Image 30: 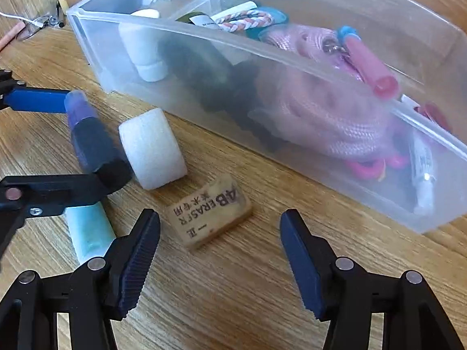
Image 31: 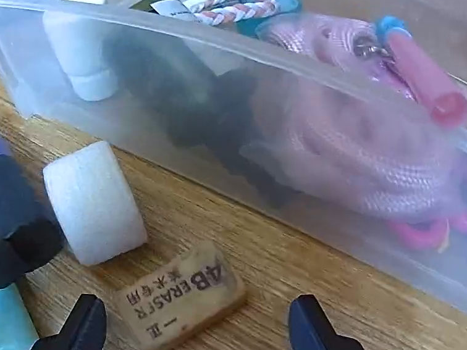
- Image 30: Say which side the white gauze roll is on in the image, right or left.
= left
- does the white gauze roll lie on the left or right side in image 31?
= left
